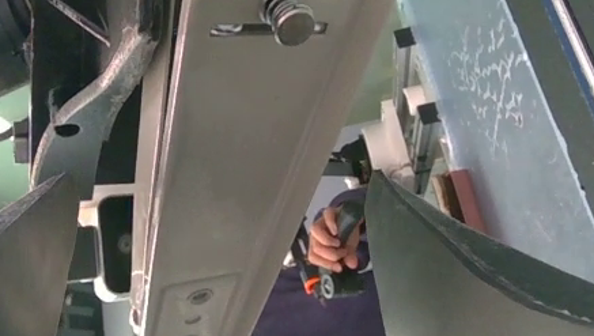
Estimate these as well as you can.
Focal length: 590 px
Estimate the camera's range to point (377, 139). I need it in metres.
Around 1.126 m.
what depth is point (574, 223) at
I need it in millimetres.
The depth is 430 mm.
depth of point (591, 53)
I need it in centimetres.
Estimated at 33.8 cm.
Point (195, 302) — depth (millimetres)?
It's about 183 mm away.
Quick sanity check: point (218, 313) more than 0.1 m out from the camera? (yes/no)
yes
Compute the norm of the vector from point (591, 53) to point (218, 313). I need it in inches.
The distance is about 10.3 in.
